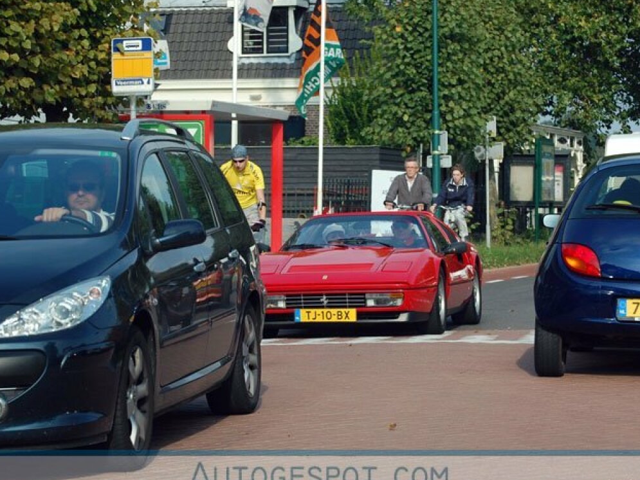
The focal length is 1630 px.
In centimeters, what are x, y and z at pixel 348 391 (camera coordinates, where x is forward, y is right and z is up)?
(1071, 19, -100)

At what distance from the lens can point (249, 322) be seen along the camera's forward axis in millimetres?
9793

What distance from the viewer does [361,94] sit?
44302 mm

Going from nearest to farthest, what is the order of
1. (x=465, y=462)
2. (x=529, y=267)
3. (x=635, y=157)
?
(x=465, y=462)
(x=635, y=157)
(x=529, y=267)

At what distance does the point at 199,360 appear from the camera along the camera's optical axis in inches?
334

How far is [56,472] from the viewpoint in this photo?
23.8 feet

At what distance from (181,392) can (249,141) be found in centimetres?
4502

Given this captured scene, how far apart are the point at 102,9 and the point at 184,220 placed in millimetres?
13707

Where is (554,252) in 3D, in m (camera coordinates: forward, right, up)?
(11.14, 1.61, -0.09)

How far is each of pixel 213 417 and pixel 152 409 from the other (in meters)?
1.94

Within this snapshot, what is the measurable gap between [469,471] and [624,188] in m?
4.57

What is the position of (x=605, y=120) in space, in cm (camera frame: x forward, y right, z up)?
(5480, 964, 403)

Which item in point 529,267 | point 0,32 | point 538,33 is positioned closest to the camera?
point 0,32

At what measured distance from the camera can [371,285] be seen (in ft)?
50.2

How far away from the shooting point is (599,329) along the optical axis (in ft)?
35.3

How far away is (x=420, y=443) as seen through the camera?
8.22 meters

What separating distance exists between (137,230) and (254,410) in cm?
231

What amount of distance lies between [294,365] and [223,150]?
1162 inches

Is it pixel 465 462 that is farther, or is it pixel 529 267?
pixel 529 267

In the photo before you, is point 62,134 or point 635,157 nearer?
point 62,134

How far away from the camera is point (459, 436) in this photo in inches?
333

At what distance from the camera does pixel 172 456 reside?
785cm

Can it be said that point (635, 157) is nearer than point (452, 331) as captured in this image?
Yes
